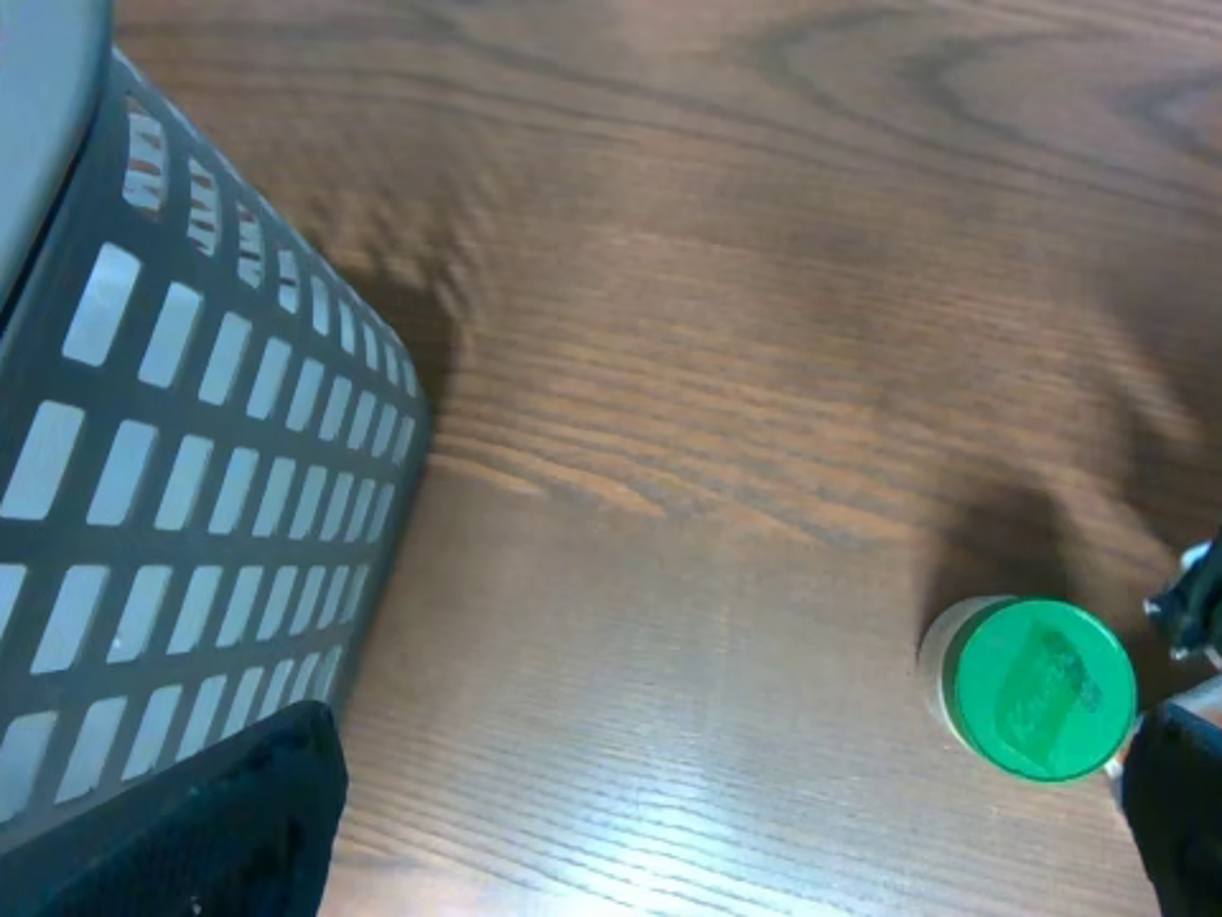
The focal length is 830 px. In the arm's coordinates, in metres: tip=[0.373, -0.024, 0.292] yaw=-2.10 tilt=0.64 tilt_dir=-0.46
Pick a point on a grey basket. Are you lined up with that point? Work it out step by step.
Grey basket: pixel (169, 429)
Where the gripper would land, going straight down: (752, 647)
Gap right in the image ≈ -0.146 m
Gap up in the image ≈ 0.059 m
Image right, in the arm's axes = (cos(yaw), sin(yaw)) = (cos(-2.10), sin(-2.10)) = (-0.505, -0.863)
Image up, in the arm's axes = (-sin(yaw), cos(yaw)) = (0.863, -0.505)
Move = gap right * image right + gap up * image up = -0.146 * (-0.505, -0.863) + 0.059 * (0.863, -0.505) = (0.125, 0.096) m
Goal = tip + move = (0.373, -0.024) + (0.125, 0.096) = (0.498, 0.072) m
Distance to move = sqrt(0.125^2 + 0.096^2) = 0.158 m
Lined up (within 0.02 m)? 0.158 >= 0.02, so no
